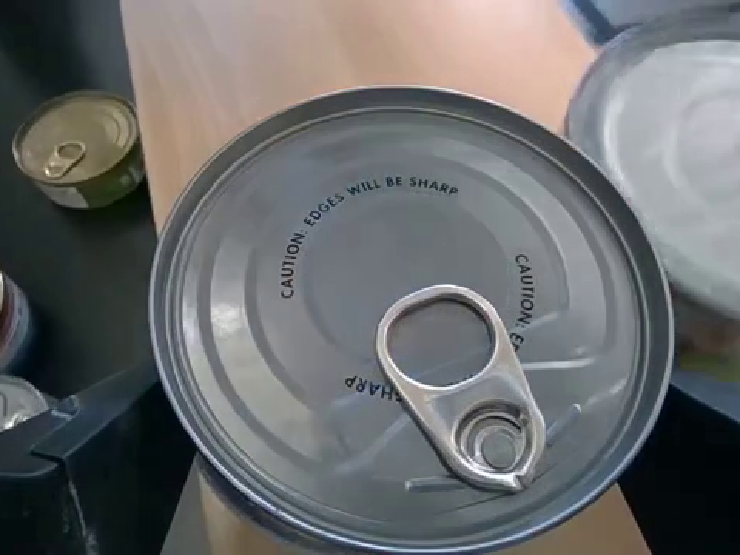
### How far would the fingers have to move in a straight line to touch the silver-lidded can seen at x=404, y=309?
0.026 m

